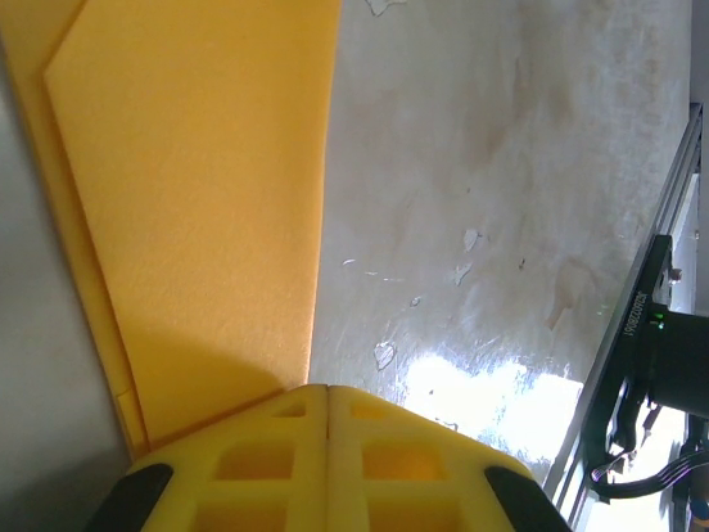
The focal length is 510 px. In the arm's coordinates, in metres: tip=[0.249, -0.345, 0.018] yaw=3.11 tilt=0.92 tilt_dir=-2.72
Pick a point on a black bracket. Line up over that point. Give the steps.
Black bracket: at (646, 291)
Going straight down, the gripper lands at: (303, 402)
Offset right in the picture ~ 0.325 m
Offset up in the picture ~ -0.031 m (measured parallel to the ground, though from here the point appears above the landing spot)
Picture right, in the arm's axes = (cos(yaw), sin(yaw)) = (cos(3.11), sin(3.11)) = (-1.000, 0.032)
Picture up, in the arm's axes = (-sin(yaw), cos(yaw)) = (-0.032, -1.000)
Move = offset right * picture right + offset up * picture up = 0.325 * (-1.000, 0.032) + (-0.031) * (-0.032, -1.000) = (-0.324, 0.041) m
Target = tip + move = (0.249, -0.345) + (-0.324, 0.041) = (-0.075, -0.304) m
Length of the move = sqrt((-0.324)**2 + 0.041**2) = 0.327 m
Lined up to begin with (within 0.02 m)? 0.327 >= 0.02, so no
